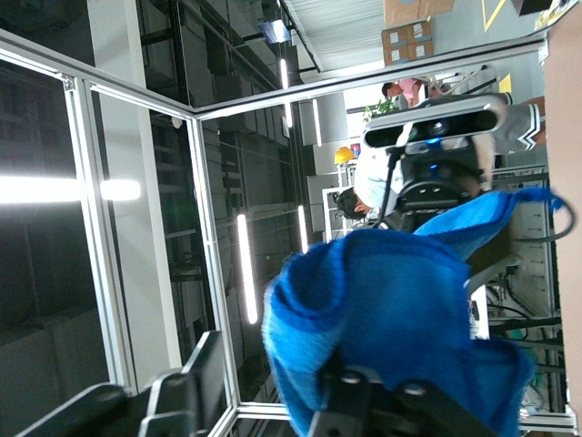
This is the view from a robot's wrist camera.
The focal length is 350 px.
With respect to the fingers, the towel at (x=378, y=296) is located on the right.
